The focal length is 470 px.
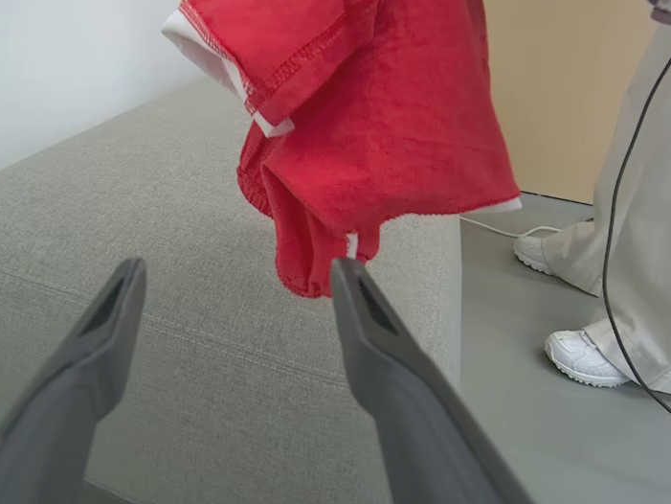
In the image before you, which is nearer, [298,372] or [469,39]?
[469,39]

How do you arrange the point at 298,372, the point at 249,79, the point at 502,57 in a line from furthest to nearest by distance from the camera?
the point at 502,57, the point at 298,372, the point at 249,79

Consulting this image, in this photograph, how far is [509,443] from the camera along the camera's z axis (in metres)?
0.72

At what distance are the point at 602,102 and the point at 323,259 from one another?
1.46 meters

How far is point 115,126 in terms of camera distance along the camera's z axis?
2.005 feet

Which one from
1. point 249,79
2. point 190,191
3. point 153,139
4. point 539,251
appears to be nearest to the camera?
point 249,79

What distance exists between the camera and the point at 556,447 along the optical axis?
74.5 cm

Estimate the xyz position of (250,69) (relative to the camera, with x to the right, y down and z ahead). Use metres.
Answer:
(-0.038, -0.083, 0.208)

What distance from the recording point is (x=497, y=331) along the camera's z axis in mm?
969

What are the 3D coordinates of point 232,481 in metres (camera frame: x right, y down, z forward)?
(-0.083, 0.191, 0.370)

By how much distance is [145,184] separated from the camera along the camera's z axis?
47.0 cm

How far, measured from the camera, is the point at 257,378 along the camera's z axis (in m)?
0.35

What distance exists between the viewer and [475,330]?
96.3 centimetres

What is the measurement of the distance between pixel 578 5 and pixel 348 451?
4.647 feet

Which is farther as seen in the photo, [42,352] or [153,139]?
[153,139]

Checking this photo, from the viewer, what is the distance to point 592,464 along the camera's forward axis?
73.2 centimetres

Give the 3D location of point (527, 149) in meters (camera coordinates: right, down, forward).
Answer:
(0.576, -0.309, 1.545)

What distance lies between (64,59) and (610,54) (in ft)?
4.49

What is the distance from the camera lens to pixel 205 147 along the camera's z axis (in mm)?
565

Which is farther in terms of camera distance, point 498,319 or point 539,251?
point 539,251

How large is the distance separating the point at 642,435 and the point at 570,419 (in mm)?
106

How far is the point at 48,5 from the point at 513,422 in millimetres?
964

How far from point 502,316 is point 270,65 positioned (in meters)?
0.91
